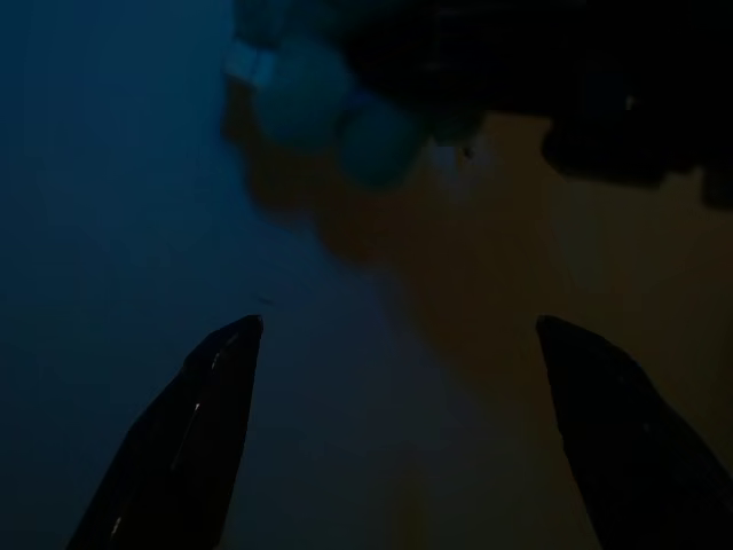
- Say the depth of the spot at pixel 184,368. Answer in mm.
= 86
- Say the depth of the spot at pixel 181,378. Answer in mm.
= 83
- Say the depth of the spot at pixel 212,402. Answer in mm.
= 80
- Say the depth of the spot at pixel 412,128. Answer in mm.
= 134
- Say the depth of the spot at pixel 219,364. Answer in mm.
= 86
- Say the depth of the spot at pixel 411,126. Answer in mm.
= 133
